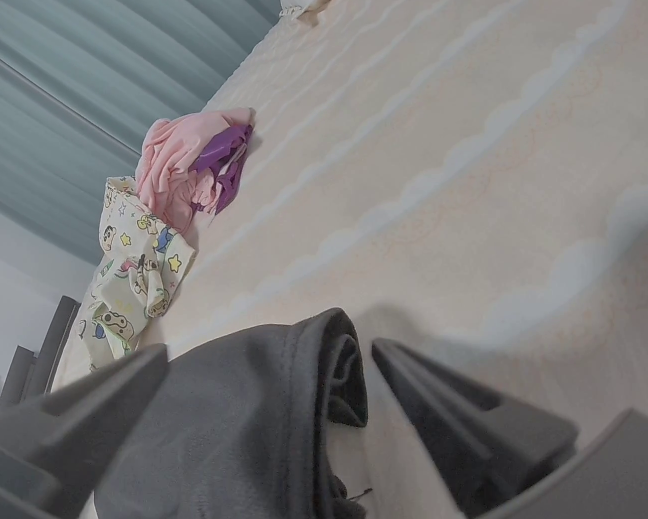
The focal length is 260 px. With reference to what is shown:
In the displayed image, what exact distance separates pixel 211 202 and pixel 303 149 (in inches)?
6.33

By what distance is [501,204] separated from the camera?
10.4cm

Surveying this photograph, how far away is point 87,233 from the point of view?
175.5cm

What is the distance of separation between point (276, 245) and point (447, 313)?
0.127m

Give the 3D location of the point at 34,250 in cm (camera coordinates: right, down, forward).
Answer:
(-272.8, 5.1, 153.0)

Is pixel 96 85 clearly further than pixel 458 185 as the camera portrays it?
Yes

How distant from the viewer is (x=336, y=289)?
14.3cm

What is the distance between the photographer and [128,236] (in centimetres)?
31.5

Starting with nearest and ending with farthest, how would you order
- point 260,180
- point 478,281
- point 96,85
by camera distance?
point 478,281
point 260,180
point 96,85

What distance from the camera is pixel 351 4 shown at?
12.14 inches

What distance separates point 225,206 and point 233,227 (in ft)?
0.157

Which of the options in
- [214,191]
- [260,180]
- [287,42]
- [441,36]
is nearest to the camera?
[441,36]

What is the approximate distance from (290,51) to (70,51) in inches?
61.42

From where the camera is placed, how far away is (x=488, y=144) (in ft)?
0.377

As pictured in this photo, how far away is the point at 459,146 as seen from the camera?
0.126m

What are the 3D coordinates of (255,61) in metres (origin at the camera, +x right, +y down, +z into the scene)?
(-0.179, -0.581, 0.615)

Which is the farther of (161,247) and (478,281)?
(161,247)

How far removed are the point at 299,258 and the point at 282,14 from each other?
1.059m

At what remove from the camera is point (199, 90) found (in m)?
1.171

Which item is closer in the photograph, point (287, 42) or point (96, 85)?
point (287, 42)

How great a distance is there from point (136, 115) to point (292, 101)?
60.97 inches

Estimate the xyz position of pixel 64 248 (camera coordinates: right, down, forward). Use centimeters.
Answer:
(-259.1, 0.2, 182.2)

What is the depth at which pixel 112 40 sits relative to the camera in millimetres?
774
